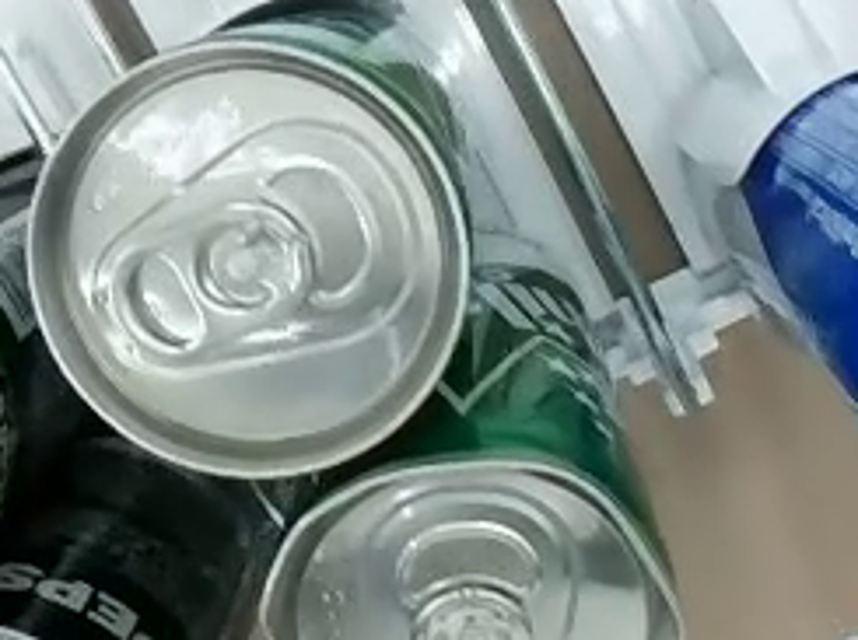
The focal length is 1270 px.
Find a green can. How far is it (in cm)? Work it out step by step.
Position in the image: (467, 610)
Endpoints: (270, 583), (634, 470)
Apparent size = √((634 - 270)² + (583 - 470)²) = 381 px
Actual size ≈ 4.7 cm
Depth = focal length · actual size / apparent size = 1270 · 4.7 / 381 = 15.7 cm
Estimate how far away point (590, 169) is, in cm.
27.0
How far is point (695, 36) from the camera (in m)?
0.257
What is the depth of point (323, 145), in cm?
13.9
